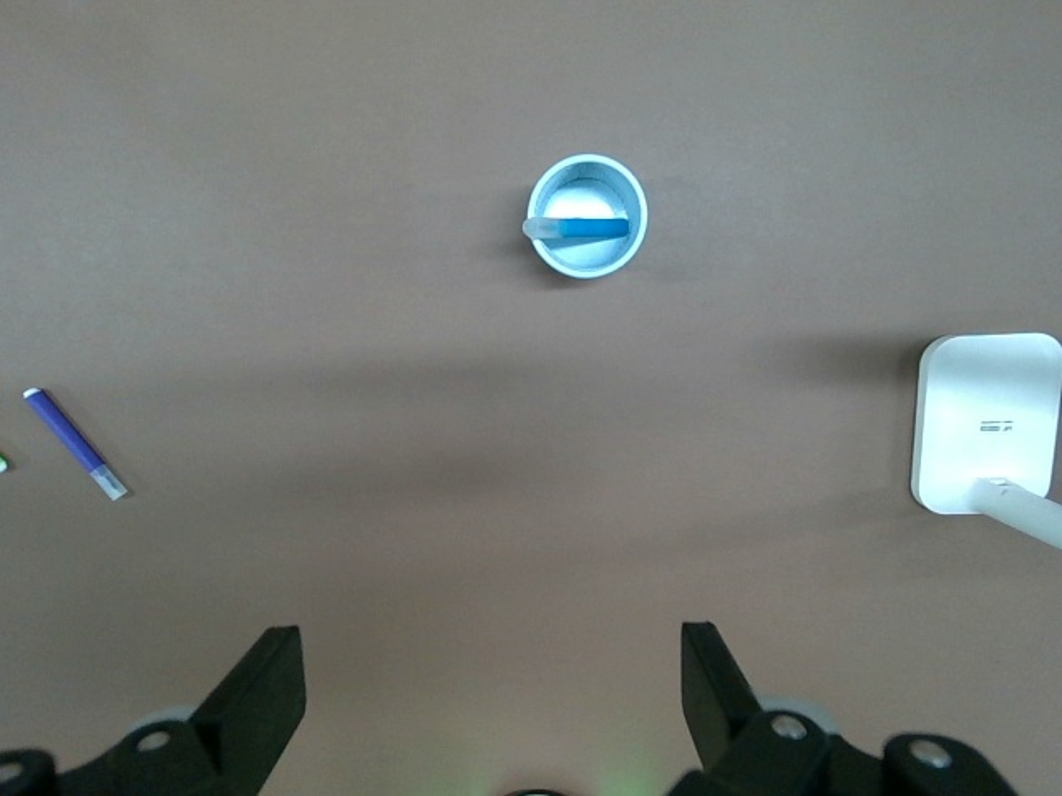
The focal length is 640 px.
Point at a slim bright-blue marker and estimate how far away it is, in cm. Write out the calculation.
Position in the image: (38, 398)
Endpoints: (30, 389), (122, 497)
Size in the image = √((122 − 30)² + (497 − 389)²) = 142 px
True size ≈ 13.1 cm
Distance = focal length × true size / size in the image = 640 × 13.1 / 142 = 59.0 cm
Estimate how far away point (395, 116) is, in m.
0.557
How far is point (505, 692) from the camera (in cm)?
67.1
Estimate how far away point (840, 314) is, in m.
0.578
